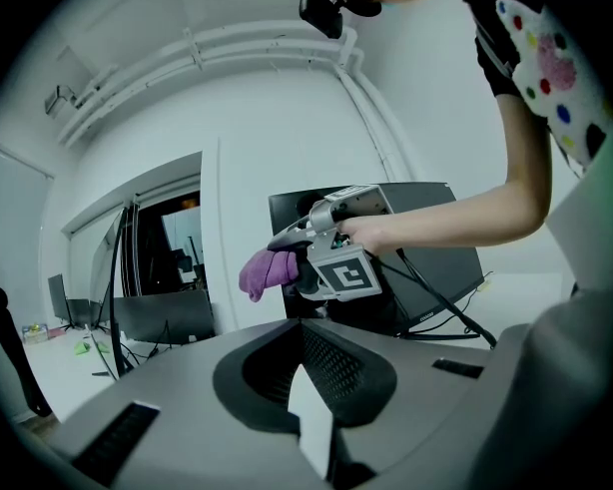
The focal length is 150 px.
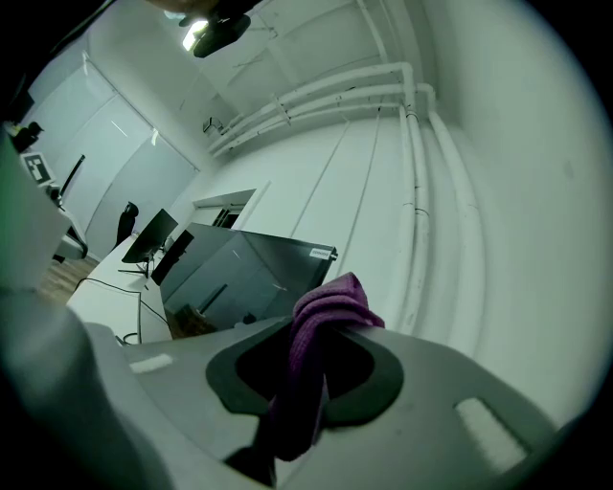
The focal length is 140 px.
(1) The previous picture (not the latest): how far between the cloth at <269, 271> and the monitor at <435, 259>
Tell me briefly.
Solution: About 417 mm, straight-line.
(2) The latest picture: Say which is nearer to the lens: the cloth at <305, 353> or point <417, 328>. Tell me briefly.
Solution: The cloth at <305, 353>, by the look of it.
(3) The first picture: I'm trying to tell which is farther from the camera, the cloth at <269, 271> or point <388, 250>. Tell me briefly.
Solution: The more distant is the cloth at <269, 271>.
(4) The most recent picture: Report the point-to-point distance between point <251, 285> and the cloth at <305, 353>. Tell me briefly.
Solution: Around 104 mm.
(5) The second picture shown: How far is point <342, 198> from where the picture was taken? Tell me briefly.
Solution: Point <342, 198> sits about 733 mm away.
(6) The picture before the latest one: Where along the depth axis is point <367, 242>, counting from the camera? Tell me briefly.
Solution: 160 mm.
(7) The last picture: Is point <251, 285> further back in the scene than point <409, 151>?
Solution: no
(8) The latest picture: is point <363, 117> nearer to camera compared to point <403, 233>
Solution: no
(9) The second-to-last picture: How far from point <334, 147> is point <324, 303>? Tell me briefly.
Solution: My estimate is 913 mm.
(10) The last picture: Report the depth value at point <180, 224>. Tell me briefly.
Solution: Looks like 2359 mm.
